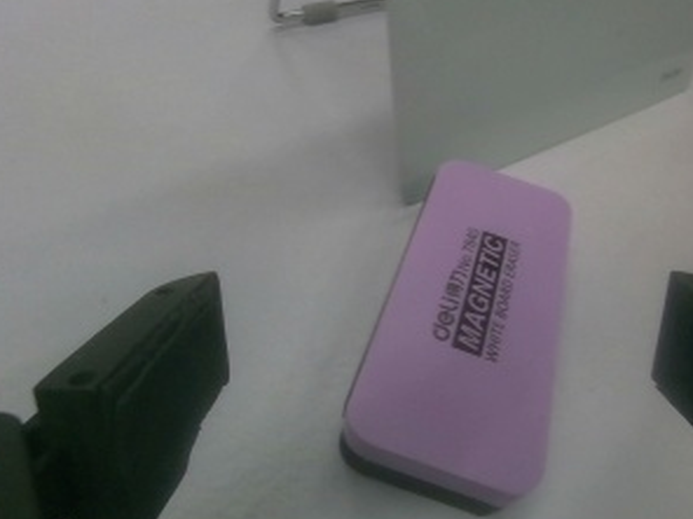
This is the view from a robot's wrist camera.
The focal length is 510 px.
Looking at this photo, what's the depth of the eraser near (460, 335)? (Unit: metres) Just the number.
0.142
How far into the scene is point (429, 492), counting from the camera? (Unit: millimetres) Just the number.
137
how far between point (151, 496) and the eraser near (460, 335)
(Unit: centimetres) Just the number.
9.3
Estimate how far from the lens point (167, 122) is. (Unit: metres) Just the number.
0.227
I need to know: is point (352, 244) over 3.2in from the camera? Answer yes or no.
yes
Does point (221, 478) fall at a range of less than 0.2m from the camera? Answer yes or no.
yes
